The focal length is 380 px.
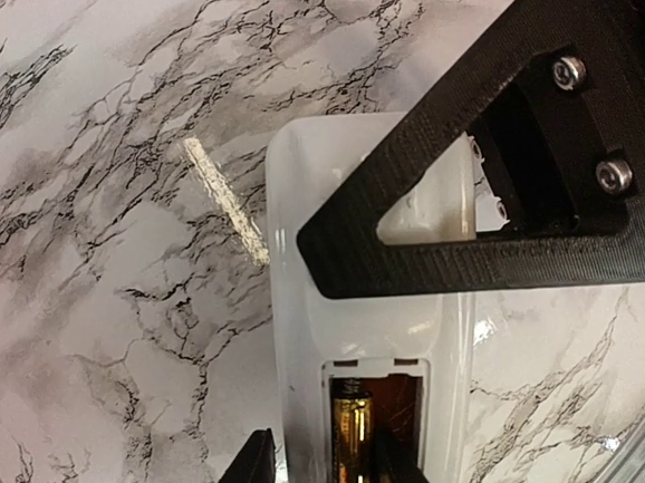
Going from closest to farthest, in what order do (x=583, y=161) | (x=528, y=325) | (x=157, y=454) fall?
(x=583, y=161)
(x=157, y=454)
(x=528, y=325)

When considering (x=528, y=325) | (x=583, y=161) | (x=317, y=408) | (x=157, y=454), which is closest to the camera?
(x=583, y=161)

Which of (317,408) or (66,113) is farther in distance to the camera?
(66,113)

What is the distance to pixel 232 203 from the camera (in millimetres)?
155

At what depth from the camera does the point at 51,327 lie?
137 millimetres

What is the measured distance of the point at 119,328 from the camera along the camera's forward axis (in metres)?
0.142

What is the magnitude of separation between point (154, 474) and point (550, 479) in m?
0.212

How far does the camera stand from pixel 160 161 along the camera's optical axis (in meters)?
0.152

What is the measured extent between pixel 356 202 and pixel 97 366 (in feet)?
0.457

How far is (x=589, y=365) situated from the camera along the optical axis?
17.1cm

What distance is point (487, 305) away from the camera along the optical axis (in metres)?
0.165

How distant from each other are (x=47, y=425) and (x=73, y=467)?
0.024 metres

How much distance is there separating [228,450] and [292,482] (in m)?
0.068

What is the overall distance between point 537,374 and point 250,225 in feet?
0.525

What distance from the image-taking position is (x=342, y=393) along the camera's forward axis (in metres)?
0.085

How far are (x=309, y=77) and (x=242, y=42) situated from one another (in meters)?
0.038

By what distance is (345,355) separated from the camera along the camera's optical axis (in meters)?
0.080

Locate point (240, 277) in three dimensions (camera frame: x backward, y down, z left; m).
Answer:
(-0.152, 0.015, 0.034)

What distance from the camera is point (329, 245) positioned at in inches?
2.83

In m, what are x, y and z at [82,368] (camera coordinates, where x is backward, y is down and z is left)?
(-0.137, 0.056, 0.107)

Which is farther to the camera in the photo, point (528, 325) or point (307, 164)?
point (528, 325)

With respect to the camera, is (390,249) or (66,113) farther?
(66,113)

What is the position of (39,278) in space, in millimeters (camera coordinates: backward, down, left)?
(-139, 16, 130)
